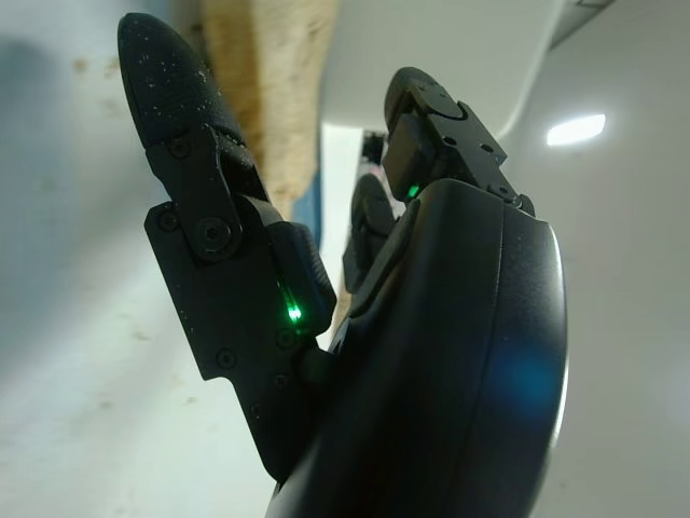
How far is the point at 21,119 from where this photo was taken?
73 mm

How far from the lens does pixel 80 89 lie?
0.278 feet

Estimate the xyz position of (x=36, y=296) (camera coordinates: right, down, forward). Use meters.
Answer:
(-0.078, 0.011, 0.083)

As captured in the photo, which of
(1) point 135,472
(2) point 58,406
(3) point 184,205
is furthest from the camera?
(1) point 135,472

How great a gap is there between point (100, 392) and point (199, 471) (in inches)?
4.78

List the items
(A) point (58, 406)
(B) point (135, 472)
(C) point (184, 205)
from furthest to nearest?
(B) point (135, 472)
(A) point (58, 406)
(C) point (184, 205)

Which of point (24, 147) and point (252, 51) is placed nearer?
point (24, 147)

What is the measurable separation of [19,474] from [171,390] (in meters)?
0.067

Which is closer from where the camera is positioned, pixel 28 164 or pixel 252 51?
pixel 28 164

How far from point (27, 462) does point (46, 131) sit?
0.298ft

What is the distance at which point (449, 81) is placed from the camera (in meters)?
0.246

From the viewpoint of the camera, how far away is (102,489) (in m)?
0.119

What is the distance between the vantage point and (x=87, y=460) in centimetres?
11.0

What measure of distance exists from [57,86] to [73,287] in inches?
2.11

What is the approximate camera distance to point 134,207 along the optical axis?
0.110 meters

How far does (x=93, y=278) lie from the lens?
100 mm

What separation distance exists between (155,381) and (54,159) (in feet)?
0.318

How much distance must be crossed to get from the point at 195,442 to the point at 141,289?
115 millimetres

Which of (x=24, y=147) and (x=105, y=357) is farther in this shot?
(x=105, y=357)

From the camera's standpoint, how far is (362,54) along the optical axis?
245 mm

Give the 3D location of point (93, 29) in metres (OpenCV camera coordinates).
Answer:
(-0.065, -0.060, 0.085)

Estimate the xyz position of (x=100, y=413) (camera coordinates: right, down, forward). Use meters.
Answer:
(-0.082, 0.055, 0.112)

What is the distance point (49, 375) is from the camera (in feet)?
0.298
